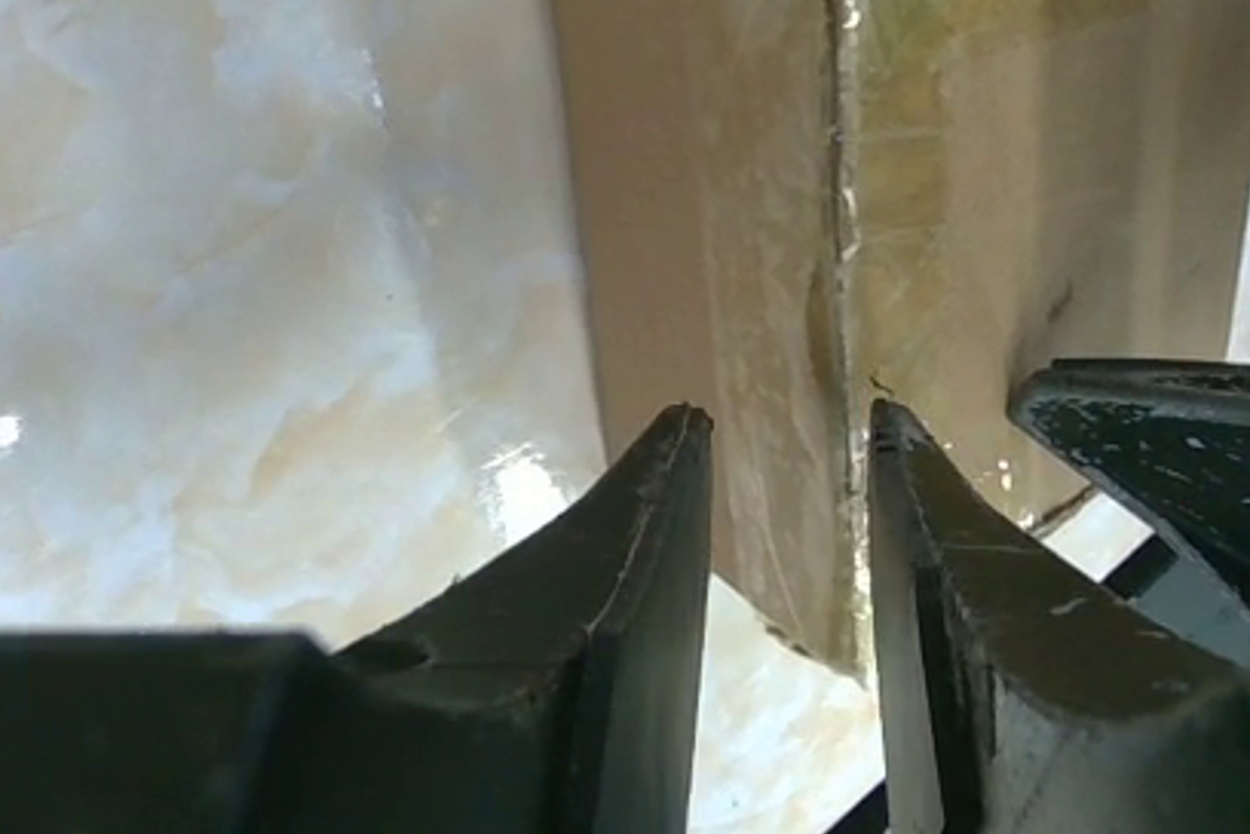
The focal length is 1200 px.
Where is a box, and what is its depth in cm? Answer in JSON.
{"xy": [917, 62], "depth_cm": 14.0}
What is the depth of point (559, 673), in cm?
6.9
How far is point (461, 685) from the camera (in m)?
0.066
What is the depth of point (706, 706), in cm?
25.5
